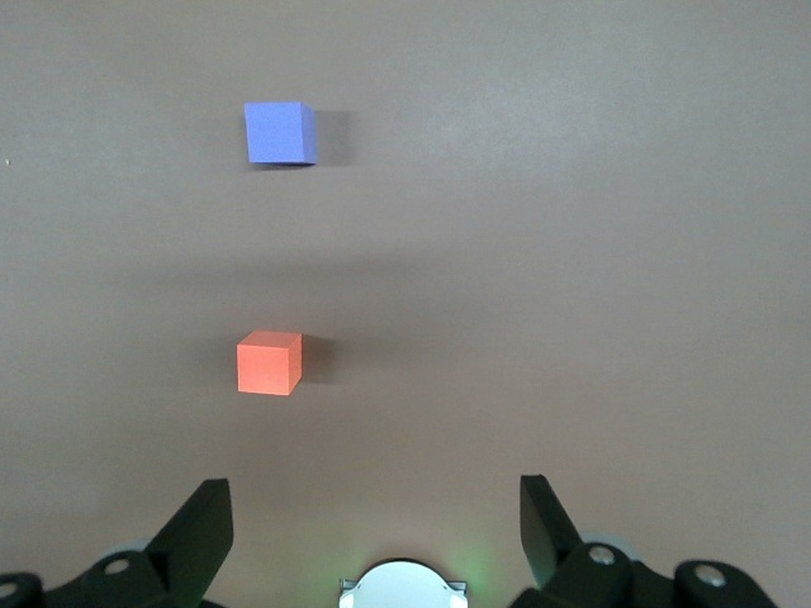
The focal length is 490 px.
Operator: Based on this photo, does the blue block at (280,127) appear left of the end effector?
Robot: Yes
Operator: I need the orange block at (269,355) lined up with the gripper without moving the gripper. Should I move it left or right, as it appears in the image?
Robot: Right
